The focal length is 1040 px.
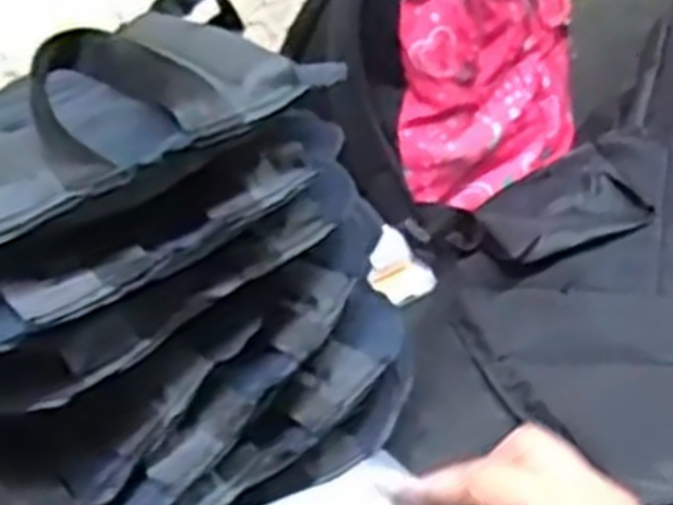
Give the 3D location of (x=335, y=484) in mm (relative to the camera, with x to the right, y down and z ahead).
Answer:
(-1, 146, 665)

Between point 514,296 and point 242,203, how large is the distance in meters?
0.40

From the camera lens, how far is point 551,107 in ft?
3.42

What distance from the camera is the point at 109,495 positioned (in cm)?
57.9

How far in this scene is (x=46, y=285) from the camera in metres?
0.51

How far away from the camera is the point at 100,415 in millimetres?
591

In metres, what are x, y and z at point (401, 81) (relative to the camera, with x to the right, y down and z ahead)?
(0.061, -0.149, 0.953)

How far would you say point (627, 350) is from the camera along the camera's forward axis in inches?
30.59

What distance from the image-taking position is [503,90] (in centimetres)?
98.5

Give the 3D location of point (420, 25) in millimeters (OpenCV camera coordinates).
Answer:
(74, -186, 898)

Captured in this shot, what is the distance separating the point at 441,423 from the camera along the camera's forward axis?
0.78 meters

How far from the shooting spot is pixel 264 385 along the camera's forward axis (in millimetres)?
609

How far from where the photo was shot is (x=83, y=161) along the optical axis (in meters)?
0.52
